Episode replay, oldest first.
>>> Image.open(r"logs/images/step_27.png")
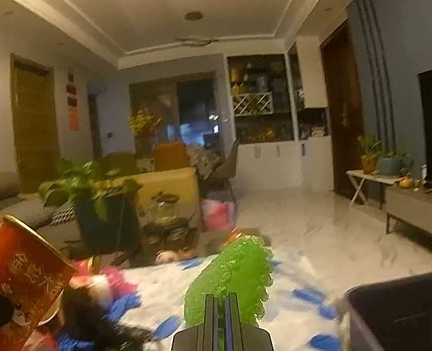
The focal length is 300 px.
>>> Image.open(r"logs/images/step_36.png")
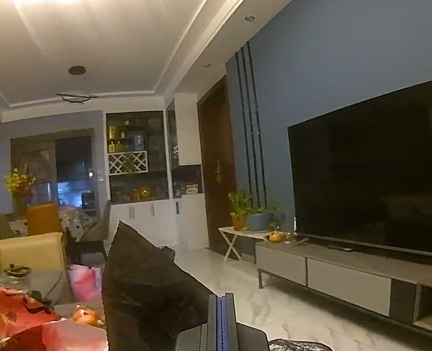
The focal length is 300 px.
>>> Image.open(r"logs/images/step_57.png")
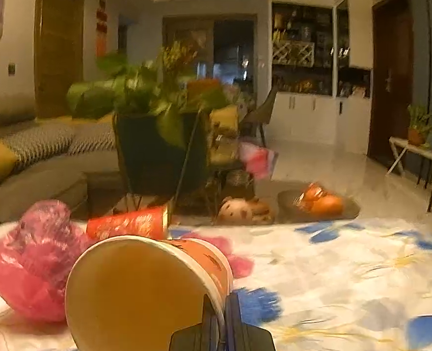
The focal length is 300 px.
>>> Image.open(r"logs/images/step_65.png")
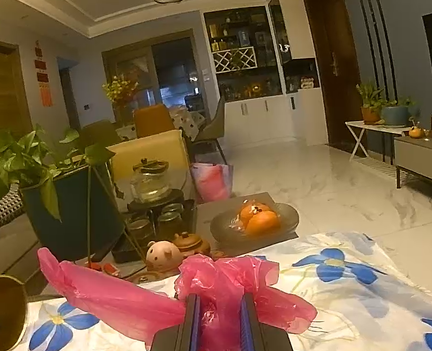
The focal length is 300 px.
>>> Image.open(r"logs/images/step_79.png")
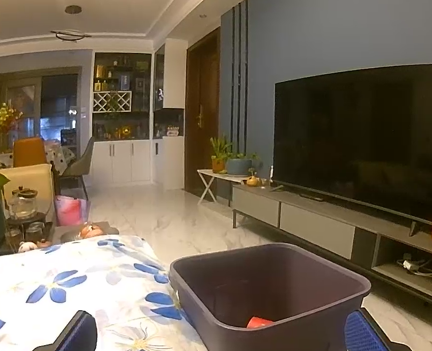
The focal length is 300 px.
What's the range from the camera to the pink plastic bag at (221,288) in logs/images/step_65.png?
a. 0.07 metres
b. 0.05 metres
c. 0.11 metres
c

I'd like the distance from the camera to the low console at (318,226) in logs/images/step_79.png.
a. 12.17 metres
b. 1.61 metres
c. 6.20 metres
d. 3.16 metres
b

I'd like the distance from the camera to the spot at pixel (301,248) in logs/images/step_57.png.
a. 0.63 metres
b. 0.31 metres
b

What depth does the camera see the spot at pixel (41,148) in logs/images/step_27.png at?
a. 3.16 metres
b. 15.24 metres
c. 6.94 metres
a

